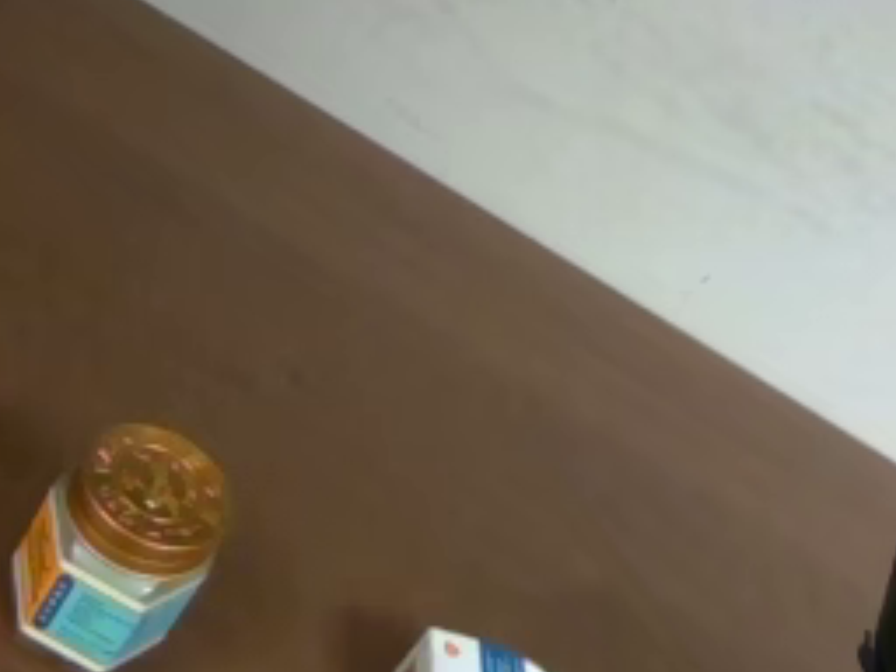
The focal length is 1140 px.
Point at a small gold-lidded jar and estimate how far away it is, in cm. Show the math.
Location: (131, 526)
Edge pixels: (58, 653), (181, 438)
Size in the image = sqrt((181 - 58)**2 + (653 - 438)**2) = 248 px
Physical size ~ 6.0 cm
Distance = focal length * physical size / size in the image = 1140 * 6.0 / 248 = 27.6 cm
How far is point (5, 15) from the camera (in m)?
0.542
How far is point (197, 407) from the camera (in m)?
0.378
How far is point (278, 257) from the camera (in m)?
0.483
